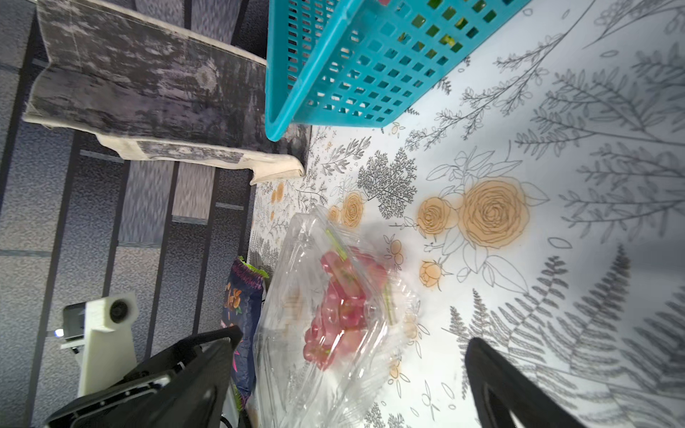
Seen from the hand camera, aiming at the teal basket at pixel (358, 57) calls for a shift up.
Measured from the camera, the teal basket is 6 in away.
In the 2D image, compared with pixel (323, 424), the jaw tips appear higher.
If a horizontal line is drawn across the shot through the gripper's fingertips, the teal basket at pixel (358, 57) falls above it.
